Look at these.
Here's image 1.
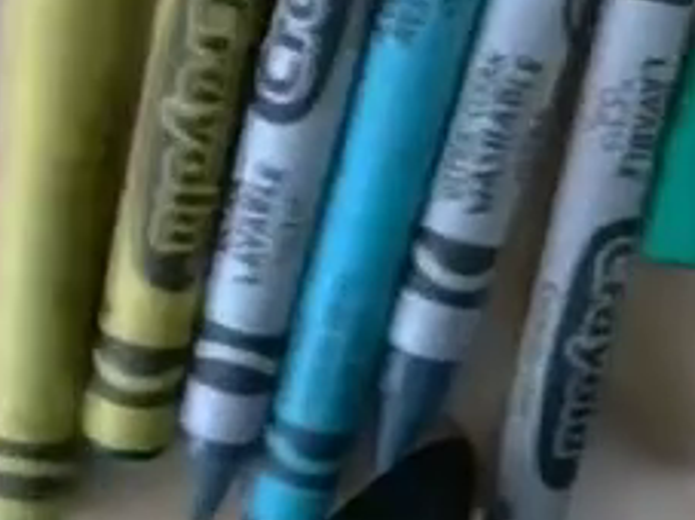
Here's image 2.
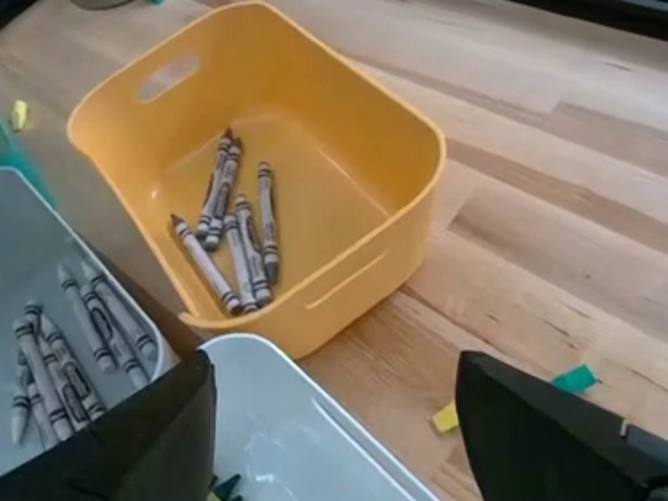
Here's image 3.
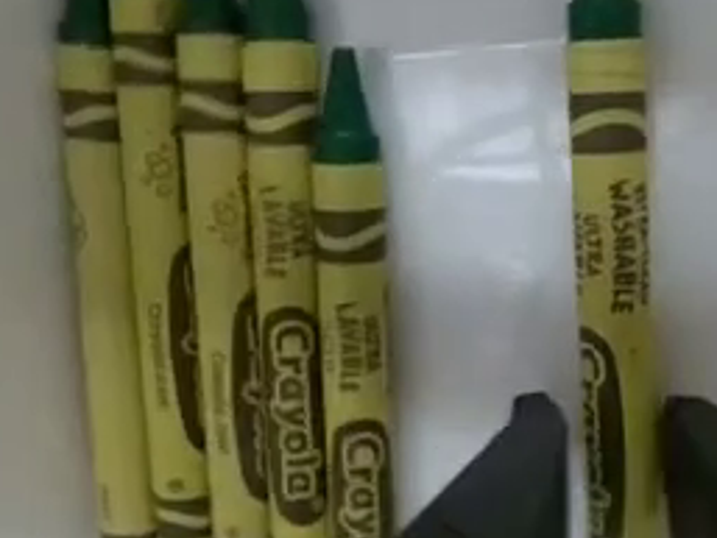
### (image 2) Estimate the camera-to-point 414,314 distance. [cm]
It's about 30.7 cm away.

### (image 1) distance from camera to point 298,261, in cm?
Roughly 9.7 cm from the viewpoint.

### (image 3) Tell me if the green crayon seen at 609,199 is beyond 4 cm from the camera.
yes

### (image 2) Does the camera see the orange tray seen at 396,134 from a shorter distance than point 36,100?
yes

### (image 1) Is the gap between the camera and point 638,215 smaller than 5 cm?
no

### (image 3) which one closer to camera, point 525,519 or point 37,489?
Point 525,519 is closer.

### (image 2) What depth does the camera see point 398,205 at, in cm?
About 33.2 cm.

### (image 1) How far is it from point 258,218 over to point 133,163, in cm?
Around 1.2 cm.

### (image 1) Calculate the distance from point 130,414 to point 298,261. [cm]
Just about 2.3 cm.

